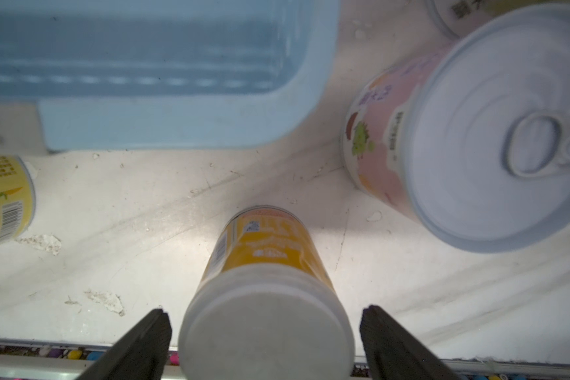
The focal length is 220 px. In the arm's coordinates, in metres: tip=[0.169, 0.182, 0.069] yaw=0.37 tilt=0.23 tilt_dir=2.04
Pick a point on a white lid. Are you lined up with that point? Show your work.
White lid: pixel (265, 334)
Spot straight below the gripper: (264, 319)
Gap right in the image ≈ 0.000 m
Gap up in the image ≈ 0.009 m (as if seen from straight overhead; perspective puts the point's pixel below the landing spot)
Image right, in the arm's axes = (cos(yaw), sin(yaw)) = (cos(0.37), sin(0.37)) = (0.932, 0.362)
Image up, in the arm's axes = (-sin(yaw), cos(yaw)) = (-0.362, 0.932)
Move = gap right × image right + gap up × image up = 0.000 × (0.932, 0.362) + 0.009 × (-0.362, 0.932) = (-0.003, 0.008) m
Target = tip + move = (0.169, 0.182) + (-0.003, 0.008) = (0.166, 0.190) m
Distance to move = √((-0.003)² + 0.008²) = 0.009 m
Lined up (within 0.02 m)? 0.009 < 0.02, so yes
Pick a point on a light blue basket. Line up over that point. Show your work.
Light blue basket: pixel (142, 44)
Spot straight below the gripper: (264, 319)
Gap right in the image ≈ -0.069 m
Gap up in the image ≈ 0.116 m
Image right, in the arm's axes = (cos(yaw), sin(yaw)) = (cos(0.37), sin(0.37)) = (0.932, 0.362)
Image up, in the arm's axes = (-sin(yaw), cos(yaw)) = (-0.362, 0.932)
Move = gap right × image right + gap up × image up = -0.069 × (0.932, 0.362) + 0.116 × (-0.362, 0.932) = (-0.106, 0.083) m
Target = tip + move = (0.169, 0.182) + (-0.106, 0.083) = (0.063, 0.265) m
Distance to move = √((-0.106)² + 0.083²) = 0.135 m
Lined up before moving (within 0.02 m)? 0.135 ≥ 0.02, so no
